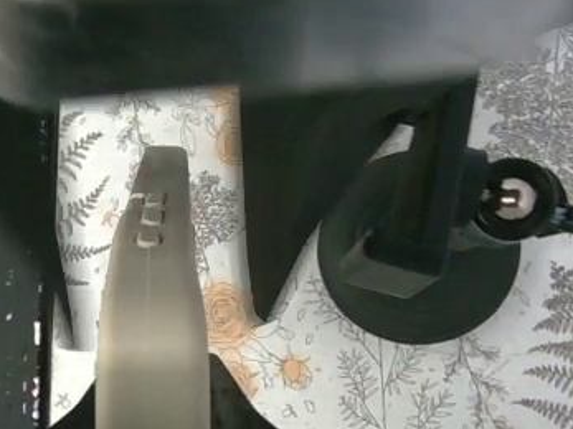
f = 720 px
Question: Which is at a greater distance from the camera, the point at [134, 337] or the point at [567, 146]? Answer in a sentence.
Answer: Depth comparison of the point at [134, 337] and the point at [567, 146]: the farther is the point at [567, 146].

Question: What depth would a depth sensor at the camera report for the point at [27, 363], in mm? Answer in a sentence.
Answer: Along the camera's viewing axis, the point at [27, 363] is 430 mm out.

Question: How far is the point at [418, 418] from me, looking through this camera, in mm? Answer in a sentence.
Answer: Measured from the camera, the point at [418, 418] is 425 mm away.

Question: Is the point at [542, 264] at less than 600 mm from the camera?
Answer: Yep

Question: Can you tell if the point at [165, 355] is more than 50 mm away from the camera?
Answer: Yep

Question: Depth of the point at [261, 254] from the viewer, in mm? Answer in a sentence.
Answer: From the look of it, the point at [261, 254] is 189 mm from the camera.

